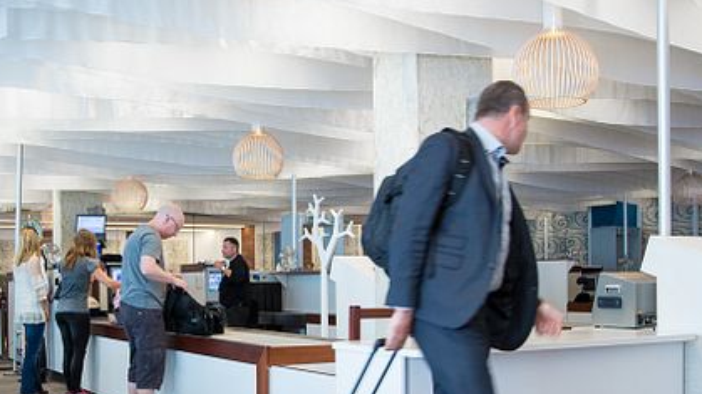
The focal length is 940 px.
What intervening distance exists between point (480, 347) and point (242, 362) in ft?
8.29

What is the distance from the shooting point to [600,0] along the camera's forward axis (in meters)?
6.70

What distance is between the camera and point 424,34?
305 inches

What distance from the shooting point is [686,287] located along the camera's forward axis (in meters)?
4.87

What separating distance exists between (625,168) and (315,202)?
971 cm

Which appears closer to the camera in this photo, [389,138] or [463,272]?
[463,272]

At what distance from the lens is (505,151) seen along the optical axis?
3348 millimetres

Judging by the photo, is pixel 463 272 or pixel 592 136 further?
pixel 592 136

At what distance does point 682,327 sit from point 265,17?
3.76 meters

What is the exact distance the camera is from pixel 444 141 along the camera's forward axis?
3.17 meters

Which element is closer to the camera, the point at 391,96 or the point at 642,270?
the point at 642,270

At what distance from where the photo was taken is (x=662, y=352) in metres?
4.64

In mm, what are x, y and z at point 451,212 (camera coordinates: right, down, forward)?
(331, 51, 3156)

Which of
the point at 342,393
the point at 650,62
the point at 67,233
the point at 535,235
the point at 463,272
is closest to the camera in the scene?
the point at 463,272

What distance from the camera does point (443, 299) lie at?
311 centimetres

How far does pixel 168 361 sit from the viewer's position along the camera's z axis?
20.7 ft

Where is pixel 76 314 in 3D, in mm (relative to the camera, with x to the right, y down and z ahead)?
(-2313, 987, 7748)

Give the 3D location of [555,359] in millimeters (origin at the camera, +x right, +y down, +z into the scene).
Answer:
(887, 710, 4162)

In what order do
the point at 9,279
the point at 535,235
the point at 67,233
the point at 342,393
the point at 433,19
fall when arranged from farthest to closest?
the point at 535,235
the point at 67,233
the point at 9,279
the point at 433,19
the point at 342,393

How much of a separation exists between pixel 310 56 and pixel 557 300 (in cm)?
352

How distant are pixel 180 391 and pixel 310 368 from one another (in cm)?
144

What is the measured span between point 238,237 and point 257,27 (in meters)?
22.7

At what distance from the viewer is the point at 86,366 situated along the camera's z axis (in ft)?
26.5
